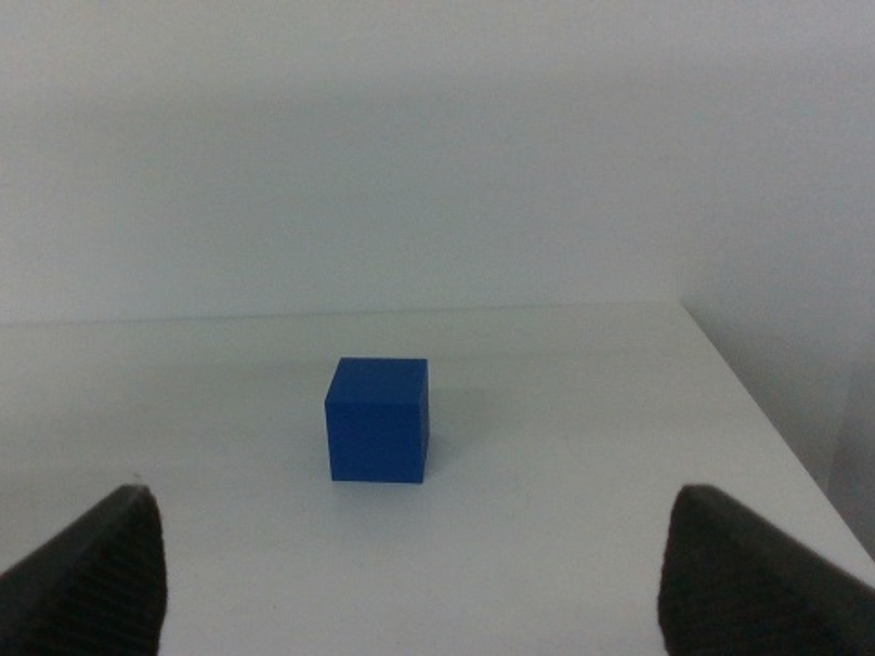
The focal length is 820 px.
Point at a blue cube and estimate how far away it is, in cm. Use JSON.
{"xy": [376, 399], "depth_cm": 42.2}
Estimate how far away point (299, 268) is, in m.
0.645
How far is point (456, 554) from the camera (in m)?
0.391
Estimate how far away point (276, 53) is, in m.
0.574
